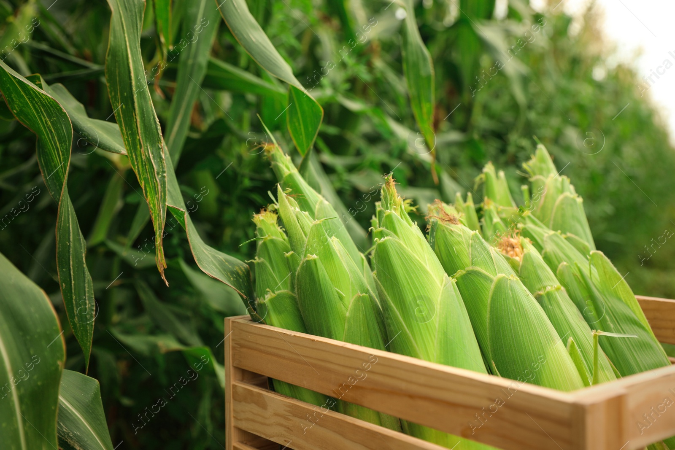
the corn cob seen at <334, 293> est. width - 0.066 metres
